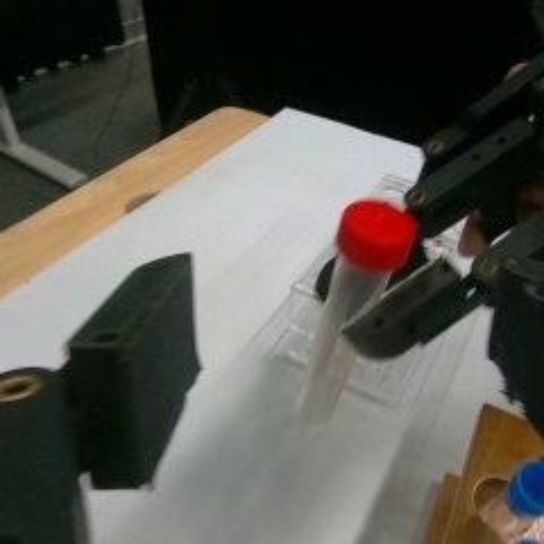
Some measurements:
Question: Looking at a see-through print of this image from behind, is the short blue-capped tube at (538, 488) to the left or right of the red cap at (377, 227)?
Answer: left

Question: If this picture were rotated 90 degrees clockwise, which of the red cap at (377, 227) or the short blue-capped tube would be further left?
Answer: the short blue-capped tube

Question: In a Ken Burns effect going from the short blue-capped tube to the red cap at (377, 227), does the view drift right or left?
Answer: left

